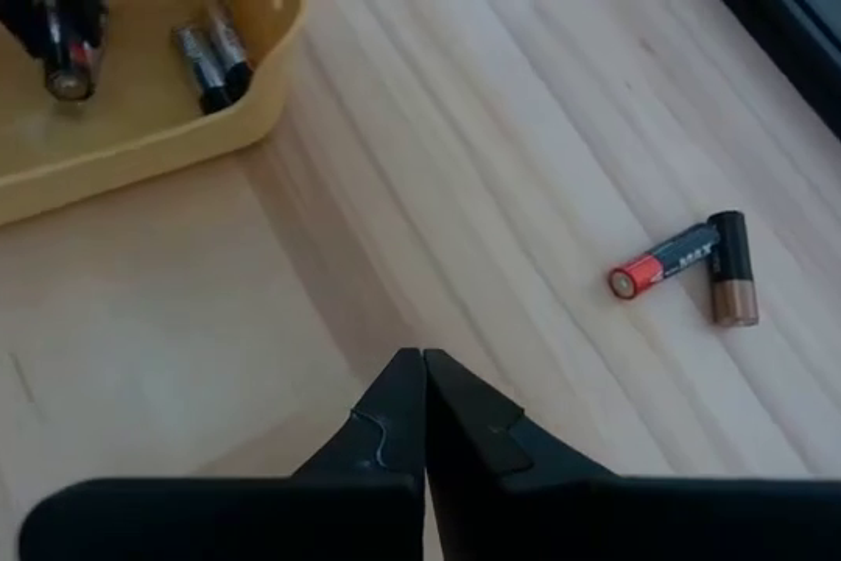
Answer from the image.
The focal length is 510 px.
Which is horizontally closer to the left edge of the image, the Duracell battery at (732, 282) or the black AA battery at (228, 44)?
The black AA battery
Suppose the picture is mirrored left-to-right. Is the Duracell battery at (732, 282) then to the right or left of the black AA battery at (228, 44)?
Left
